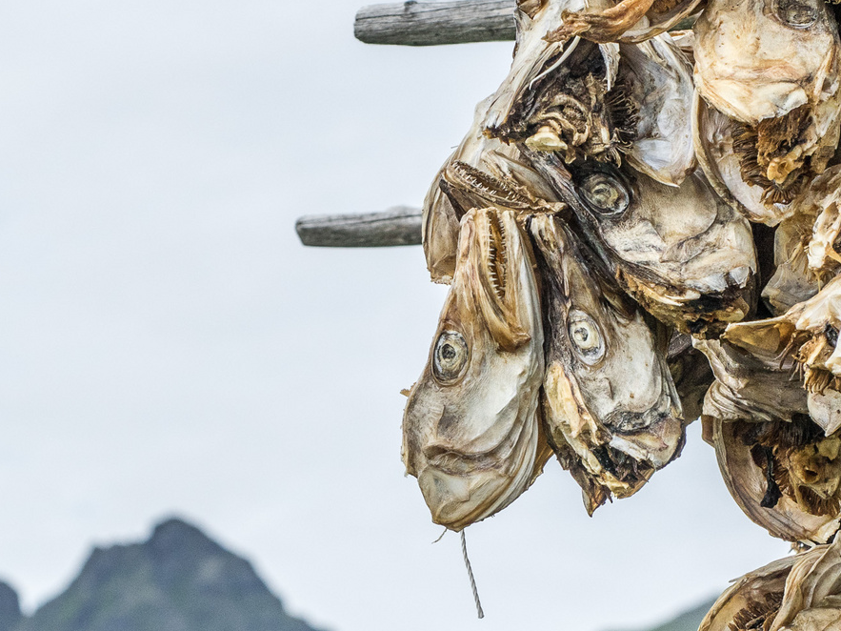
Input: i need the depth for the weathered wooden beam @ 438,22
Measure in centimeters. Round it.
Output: 296 centimeters
